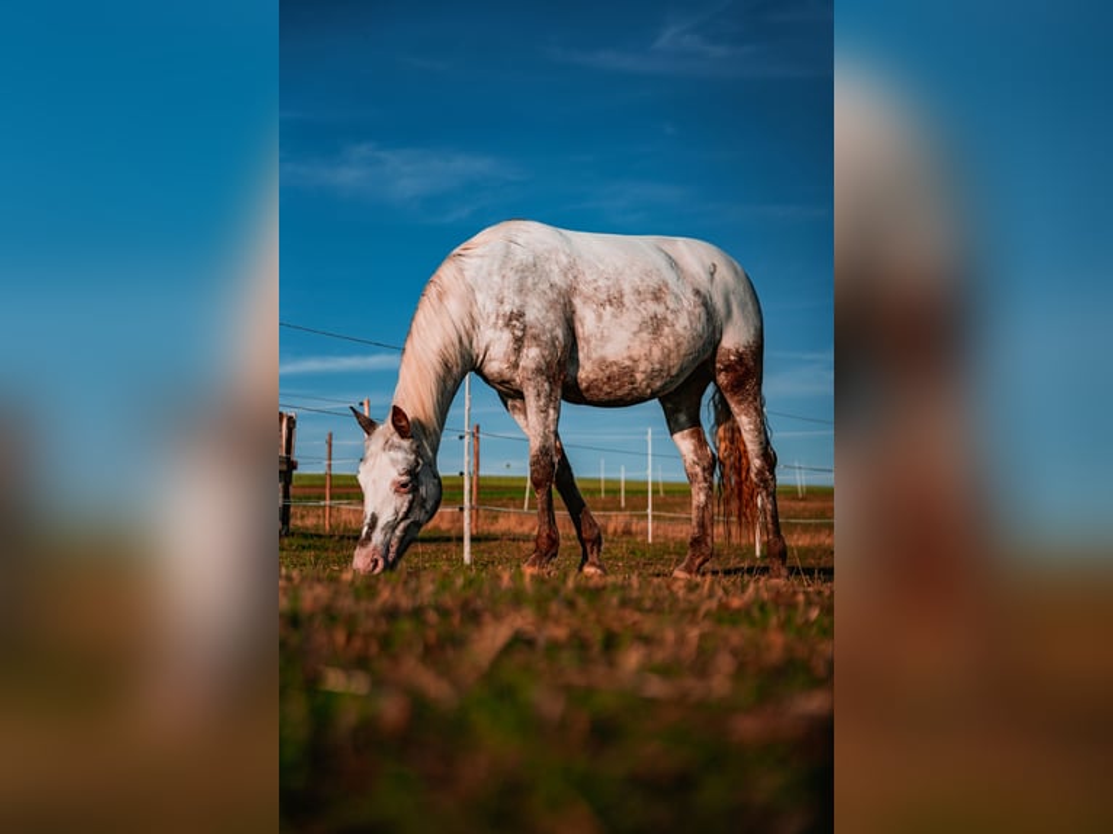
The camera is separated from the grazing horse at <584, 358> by 4.91 meters.
